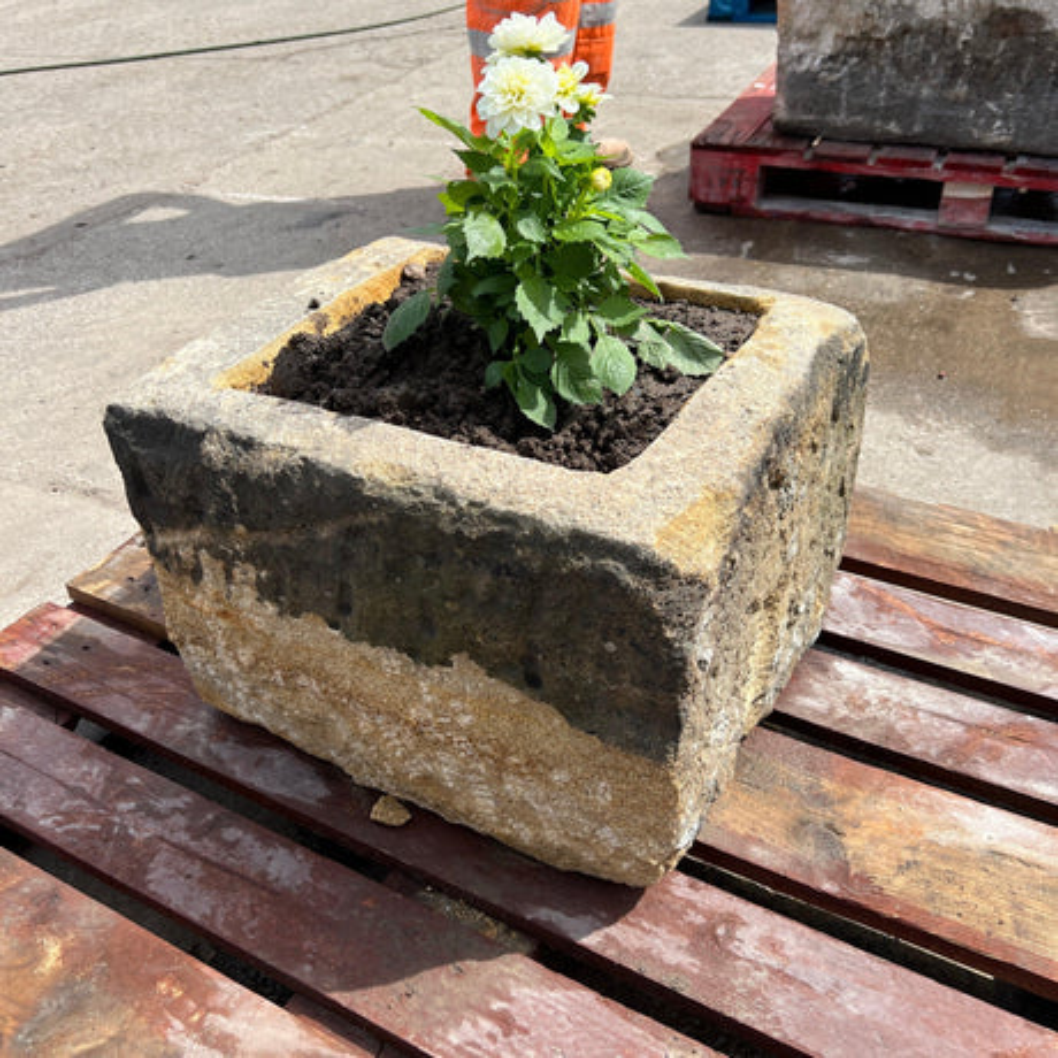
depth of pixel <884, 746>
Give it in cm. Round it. 153
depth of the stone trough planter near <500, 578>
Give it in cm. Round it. 129
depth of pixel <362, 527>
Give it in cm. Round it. 134
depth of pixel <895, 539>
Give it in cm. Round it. 178
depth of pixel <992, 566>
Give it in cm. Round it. 173
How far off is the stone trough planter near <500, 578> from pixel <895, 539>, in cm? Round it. 65
